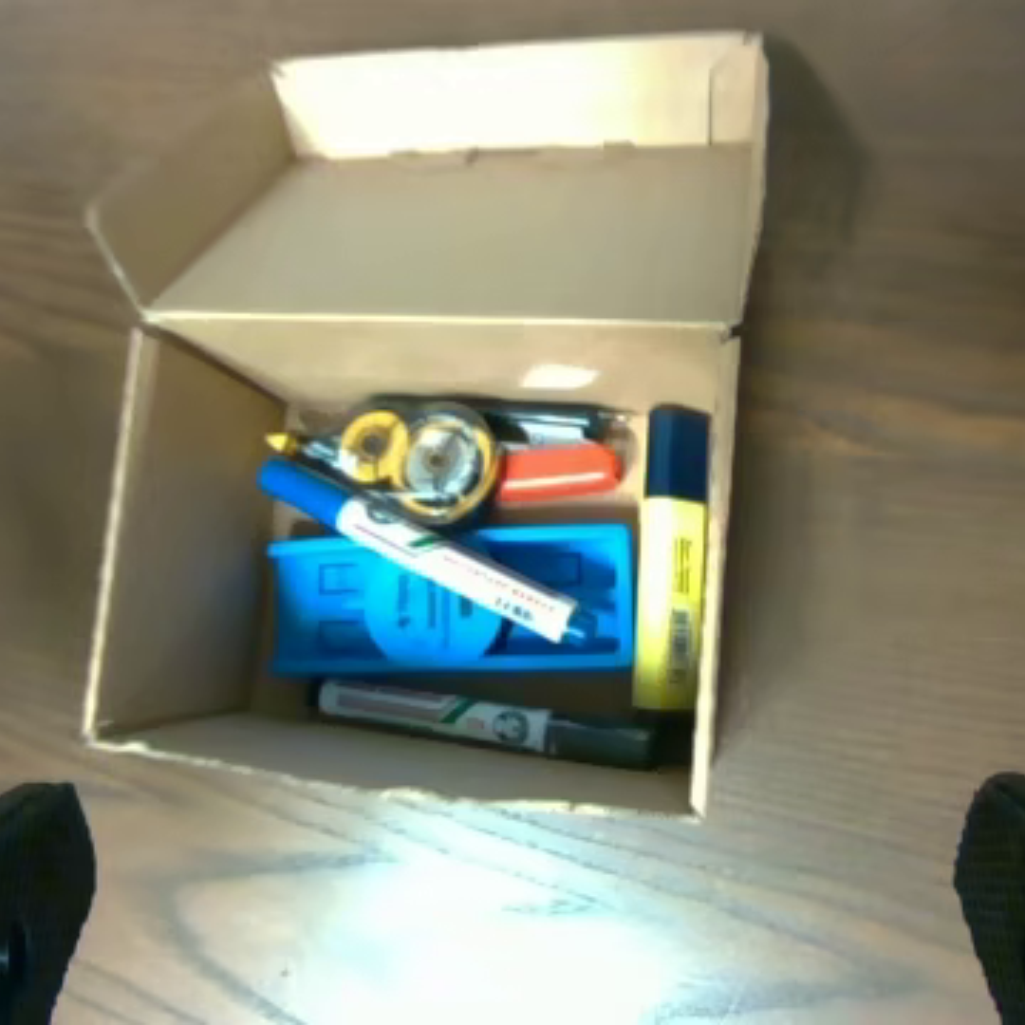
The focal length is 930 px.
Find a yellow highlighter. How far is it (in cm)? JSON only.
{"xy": [673, 513], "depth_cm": 32.9}
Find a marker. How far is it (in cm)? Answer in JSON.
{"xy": [394, 539], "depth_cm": 33.4}
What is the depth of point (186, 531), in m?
0.327
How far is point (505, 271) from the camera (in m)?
0.295
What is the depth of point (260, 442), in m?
0.369
